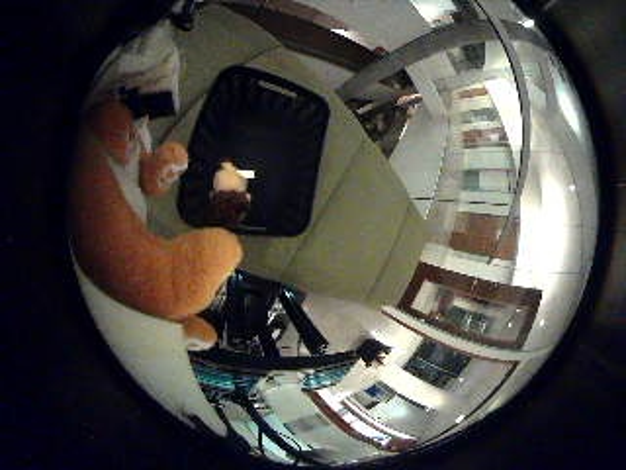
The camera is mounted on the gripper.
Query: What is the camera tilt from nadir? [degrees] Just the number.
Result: 32
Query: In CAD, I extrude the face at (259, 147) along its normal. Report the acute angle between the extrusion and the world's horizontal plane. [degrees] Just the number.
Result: 90
